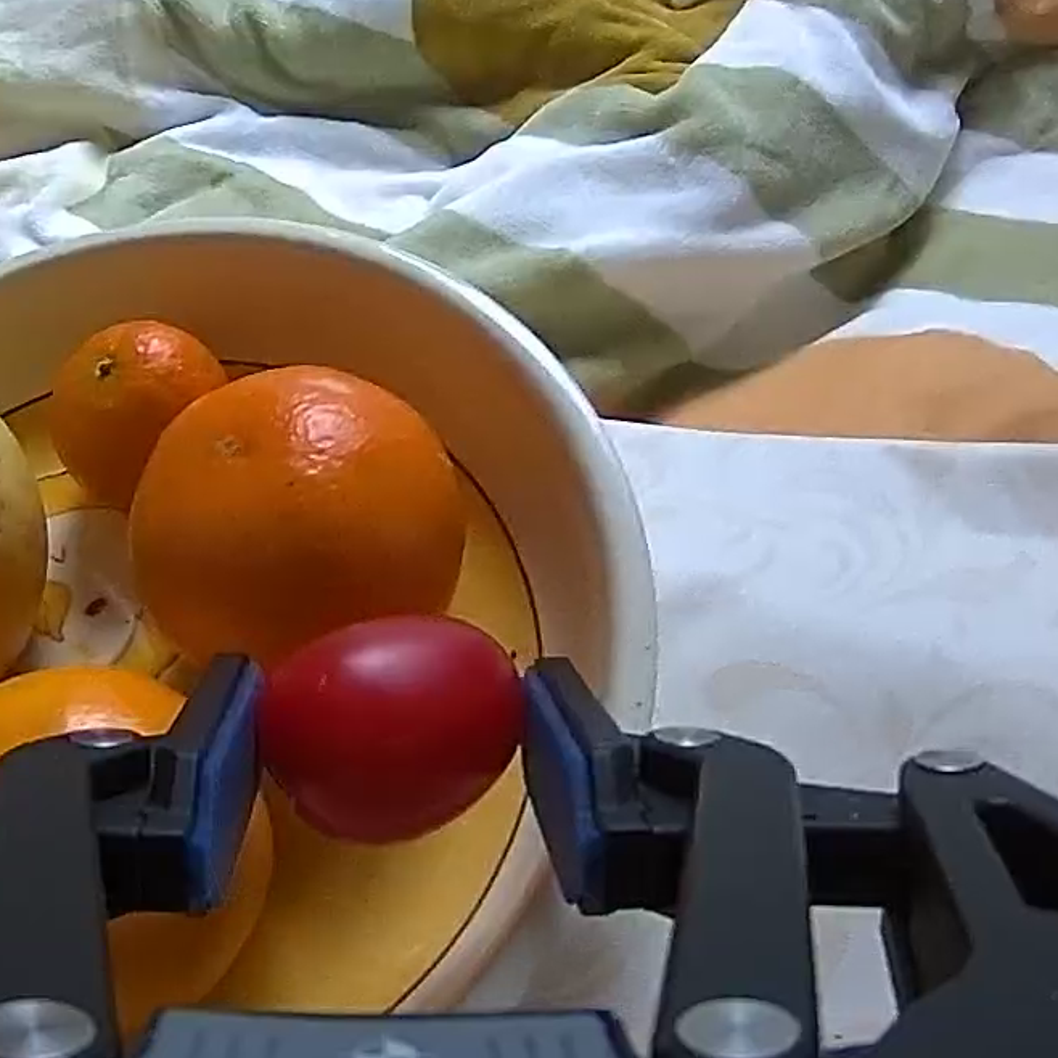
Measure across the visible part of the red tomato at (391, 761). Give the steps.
True size ≈ 2.5 cm
Endpoints: (391, 618), (391, 843)
Size in the image = 843 - 618 = 225 px
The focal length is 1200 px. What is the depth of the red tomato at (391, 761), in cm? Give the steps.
Distance = focal length × true size / size in the image = 1200 × 2.5 / 225 = 13.3 cm
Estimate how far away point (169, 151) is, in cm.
62.5
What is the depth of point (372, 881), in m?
0.181
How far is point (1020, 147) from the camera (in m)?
0.524
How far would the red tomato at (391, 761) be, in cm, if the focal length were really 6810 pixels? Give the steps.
Distance = focal length × true size / size in the image = 6810 × 2.5 / 225 = 75.7 cm
